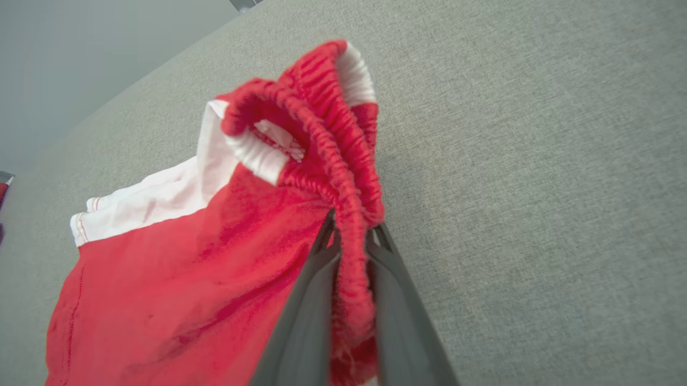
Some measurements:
Compare the point at [151, 22] with the point at [268, 203]: which one is closer to the camera? Reply in plain English.
Answer:
The point at [268, 203] is nearer.
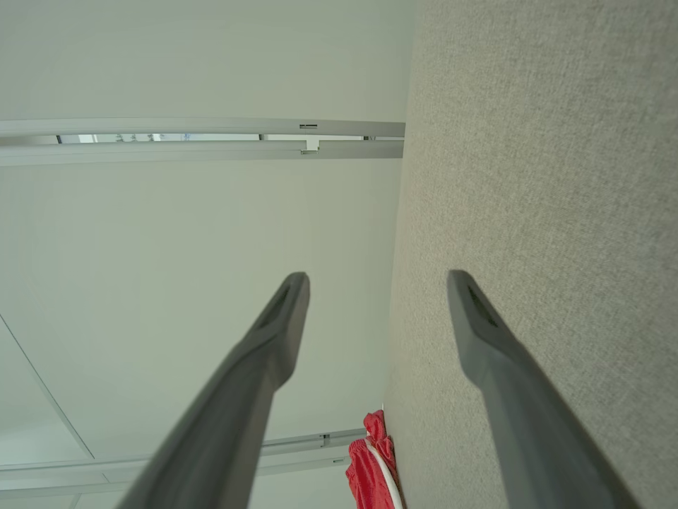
Compare the point at [610, 281] with the point at [484, 129]: which one is closer to the camera? Reply in plain English.
Answer:
The point at [610, 281] is nearer.
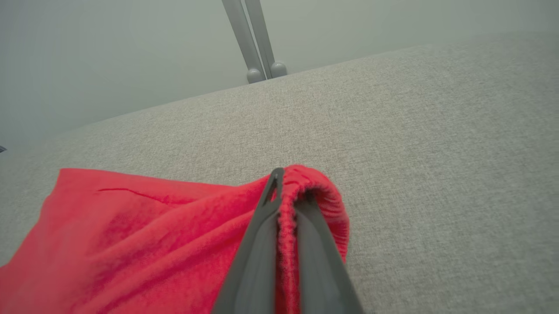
Compare the point at [497, 111] with the point at [171, 80]: which one is closer to the camera? Reply in plain English.
Answer:
The point at [497, 111] is nearer.
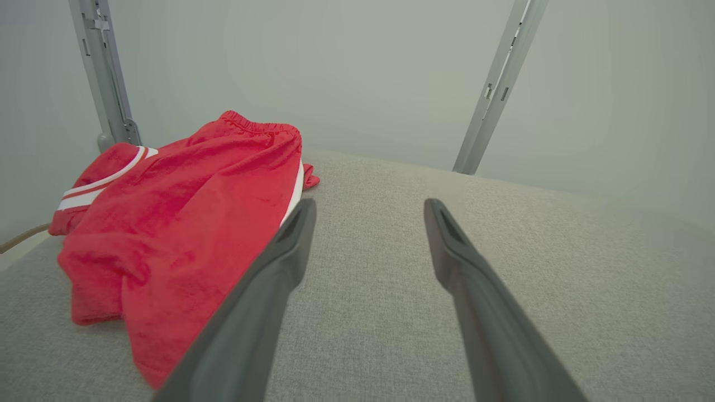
Compare the point at [177, 283] with the point at [122, 17]: which one is closer to the camera? Reply in plain English.
Answer:
The point at [177, 283] is nearer.
